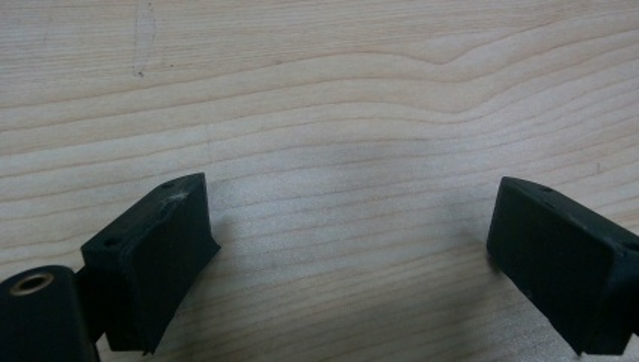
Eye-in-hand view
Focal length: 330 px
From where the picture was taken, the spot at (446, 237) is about 10.2 centimeters away.
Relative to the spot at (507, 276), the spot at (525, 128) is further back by 2.3 centimeters.
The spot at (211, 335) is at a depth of 9.0 centimeters.
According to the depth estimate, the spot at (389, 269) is 9.8 centimeters from the camera.
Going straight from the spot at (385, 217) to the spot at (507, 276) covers 3.9 centimeters.
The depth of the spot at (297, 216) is 10.5 centimeters.
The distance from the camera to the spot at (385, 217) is 10.5 centimeters.
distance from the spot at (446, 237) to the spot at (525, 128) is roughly 5.5 centimeters
